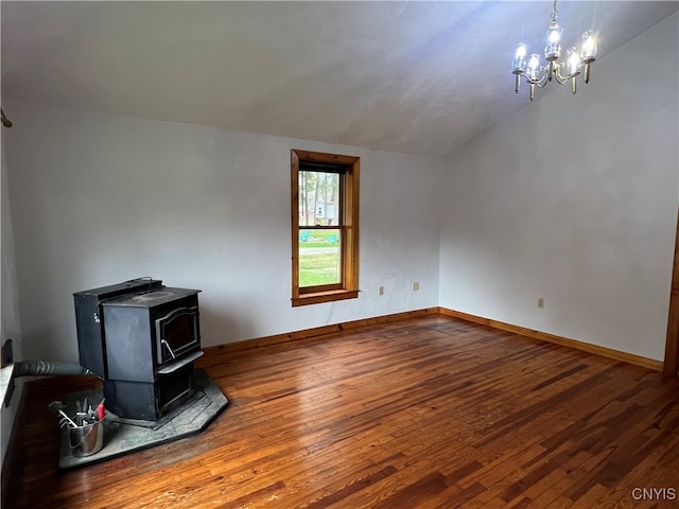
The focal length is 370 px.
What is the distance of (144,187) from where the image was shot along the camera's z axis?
315 centimetres

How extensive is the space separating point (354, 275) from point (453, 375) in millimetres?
1780

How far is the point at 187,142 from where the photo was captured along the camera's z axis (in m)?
3.33

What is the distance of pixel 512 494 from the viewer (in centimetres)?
177

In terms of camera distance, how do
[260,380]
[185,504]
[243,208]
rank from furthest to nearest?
[243,208], [260,380], [185,504]

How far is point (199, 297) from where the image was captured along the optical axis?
11.4 feet

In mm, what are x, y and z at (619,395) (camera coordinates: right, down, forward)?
(2146, 1079, 2805)

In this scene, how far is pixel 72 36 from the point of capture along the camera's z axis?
2.22 metres

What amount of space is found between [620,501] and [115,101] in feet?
13.3

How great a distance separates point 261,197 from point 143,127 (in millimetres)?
1190

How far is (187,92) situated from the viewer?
291 centimetres

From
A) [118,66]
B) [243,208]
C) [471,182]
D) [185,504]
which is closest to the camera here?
[185,504]

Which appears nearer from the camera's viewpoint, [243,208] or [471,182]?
[243,208]

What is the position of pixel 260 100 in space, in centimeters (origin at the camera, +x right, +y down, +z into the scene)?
(-69, -135, 319)

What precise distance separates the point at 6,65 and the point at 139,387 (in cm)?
222

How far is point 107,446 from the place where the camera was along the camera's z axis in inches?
83.1

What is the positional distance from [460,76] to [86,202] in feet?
11.2

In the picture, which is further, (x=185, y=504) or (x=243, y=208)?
(x=243, y=208)

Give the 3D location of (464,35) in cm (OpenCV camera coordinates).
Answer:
(98, -171, 286)

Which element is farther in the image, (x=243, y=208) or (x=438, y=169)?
(x=438, y=169)

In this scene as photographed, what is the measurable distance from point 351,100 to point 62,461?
3387 mm

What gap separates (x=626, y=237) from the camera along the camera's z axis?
11.4 feet

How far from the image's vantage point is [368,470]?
1947mm
